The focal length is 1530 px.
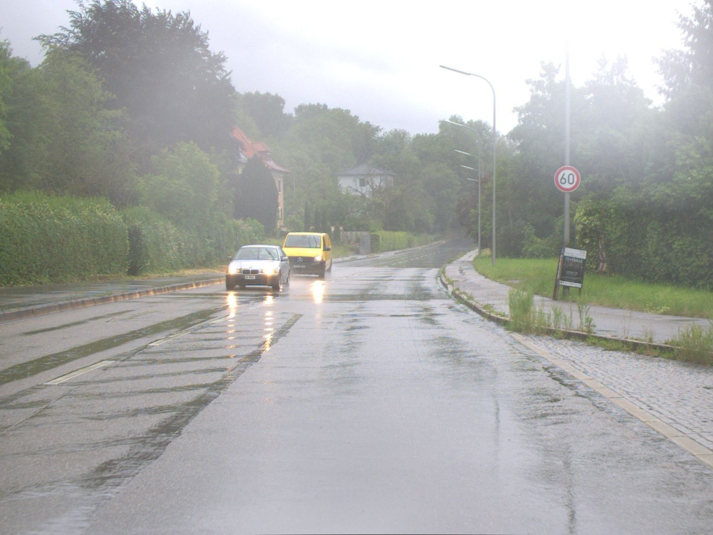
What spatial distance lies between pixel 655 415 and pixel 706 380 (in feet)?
12.8

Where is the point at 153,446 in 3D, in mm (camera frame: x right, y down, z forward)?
(-1431, 1258, 10815)

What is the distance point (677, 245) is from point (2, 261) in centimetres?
1753

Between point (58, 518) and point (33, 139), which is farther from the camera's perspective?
point (33, 139)

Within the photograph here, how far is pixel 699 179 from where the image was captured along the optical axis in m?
36.6

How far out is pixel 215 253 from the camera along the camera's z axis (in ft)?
231

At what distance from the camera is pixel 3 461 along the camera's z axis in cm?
994

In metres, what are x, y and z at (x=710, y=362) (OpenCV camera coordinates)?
(4.55, 1.21, 19.56)

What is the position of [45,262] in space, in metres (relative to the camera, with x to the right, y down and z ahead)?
(-8.68, -0.14, 42.73)

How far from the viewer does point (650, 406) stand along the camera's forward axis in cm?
1385

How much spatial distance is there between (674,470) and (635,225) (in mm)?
34004

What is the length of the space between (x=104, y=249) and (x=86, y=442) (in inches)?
1487

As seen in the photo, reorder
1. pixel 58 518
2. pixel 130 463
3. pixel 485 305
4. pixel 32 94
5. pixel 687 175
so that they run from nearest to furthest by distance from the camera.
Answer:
pixel 58 518 < pixel 130 463 < pixel 485 305 < pixel 687 175 < pixel 32 94

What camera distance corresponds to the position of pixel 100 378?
1560 centimetres

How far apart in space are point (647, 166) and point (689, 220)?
4.34 meters

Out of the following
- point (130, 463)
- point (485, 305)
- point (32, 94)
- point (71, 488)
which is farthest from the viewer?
point (32, 94)

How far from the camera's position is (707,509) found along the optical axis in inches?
336

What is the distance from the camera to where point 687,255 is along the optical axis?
38.9m

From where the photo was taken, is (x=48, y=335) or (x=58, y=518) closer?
(x=58, y=518)

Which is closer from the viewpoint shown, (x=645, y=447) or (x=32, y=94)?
(x=645, y=447)

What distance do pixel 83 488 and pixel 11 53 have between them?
42.7 m

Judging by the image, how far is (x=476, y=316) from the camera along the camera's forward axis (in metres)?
35.1

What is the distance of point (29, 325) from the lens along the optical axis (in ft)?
81.1
